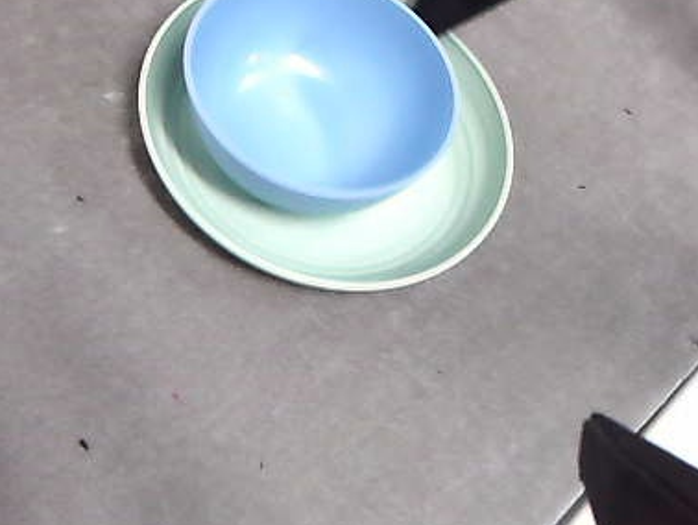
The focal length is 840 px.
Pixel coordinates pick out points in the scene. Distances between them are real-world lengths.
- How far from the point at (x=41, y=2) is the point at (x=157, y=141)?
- ~126 millimetres
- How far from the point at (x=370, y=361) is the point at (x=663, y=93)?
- ~302 millimetres
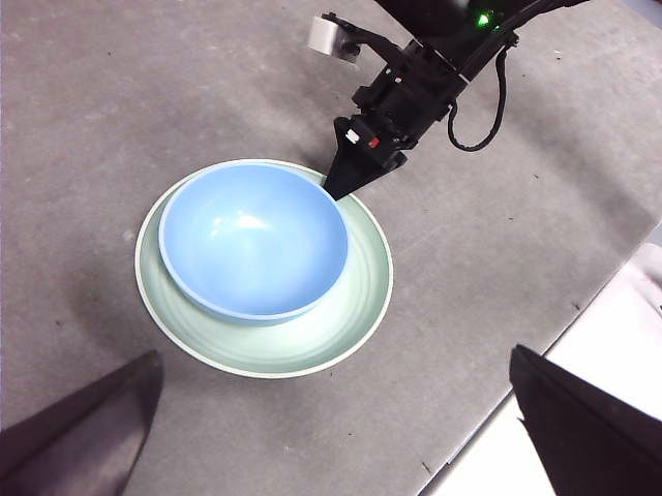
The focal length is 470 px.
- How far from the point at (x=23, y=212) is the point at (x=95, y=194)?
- ~53 millimetres
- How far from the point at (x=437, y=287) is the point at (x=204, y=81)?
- ~319 millimetres
